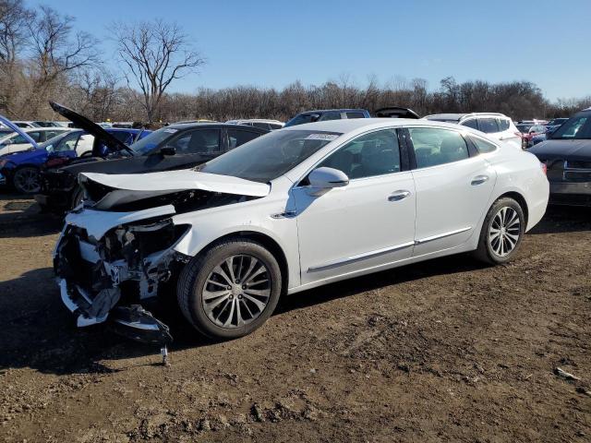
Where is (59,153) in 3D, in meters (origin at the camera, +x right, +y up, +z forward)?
(-5.37, 1.54, 11.54)

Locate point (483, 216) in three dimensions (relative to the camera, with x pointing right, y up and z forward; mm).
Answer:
(1929, 52, 5207)

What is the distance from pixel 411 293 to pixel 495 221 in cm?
137

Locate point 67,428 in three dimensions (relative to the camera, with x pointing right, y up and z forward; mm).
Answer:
(-1250, -1138, 2785)

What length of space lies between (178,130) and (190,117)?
51.3 meters

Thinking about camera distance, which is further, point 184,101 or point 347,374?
point 184,101

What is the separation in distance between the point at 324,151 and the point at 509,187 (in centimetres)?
228

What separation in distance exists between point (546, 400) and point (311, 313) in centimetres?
195

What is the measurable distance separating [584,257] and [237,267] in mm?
4305

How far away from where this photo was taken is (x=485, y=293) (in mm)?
4746

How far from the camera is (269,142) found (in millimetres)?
5012

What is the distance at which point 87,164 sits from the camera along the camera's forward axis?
7.74 metres

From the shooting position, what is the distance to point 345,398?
3029 millimetres

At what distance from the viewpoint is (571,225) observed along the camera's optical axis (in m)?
7.59

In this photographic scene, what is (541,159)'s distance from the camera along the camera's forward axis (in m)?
7.99

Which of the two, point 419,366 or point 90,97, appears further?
point 90,97

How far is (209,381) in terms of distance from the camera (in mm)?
3250

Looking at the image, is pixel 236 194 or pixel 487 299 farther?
pixel 487 299

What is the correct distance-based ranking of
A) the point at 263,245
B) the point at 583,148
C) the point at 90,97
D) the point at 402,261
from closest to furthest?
1. the point at 263,245
2. the point at 402,261
3. the point at 583,148
4. the point at 90,97

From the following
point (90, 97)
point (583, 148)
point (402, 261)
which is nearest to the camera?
point (402, 261)

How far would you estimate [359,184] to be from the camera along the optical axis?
14.4 ft

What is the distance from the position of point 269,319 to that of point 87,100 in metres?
51.6

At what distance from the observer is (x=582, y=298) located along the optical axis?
180 inches
